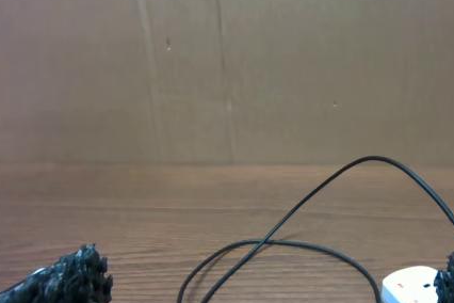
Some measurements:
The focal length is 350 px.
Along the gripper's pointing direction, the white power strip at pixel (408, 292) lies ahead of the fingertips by 16.4 centimetres.
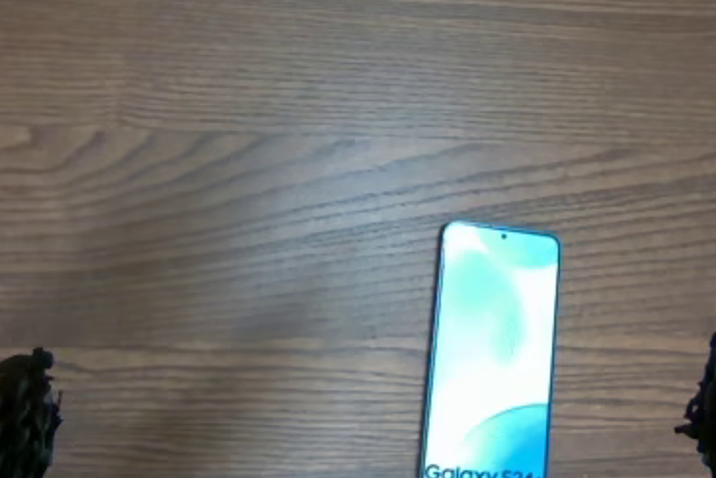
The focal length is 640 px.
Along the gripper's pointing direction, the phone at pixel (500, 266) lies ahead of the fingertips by 24.8 centimetres.
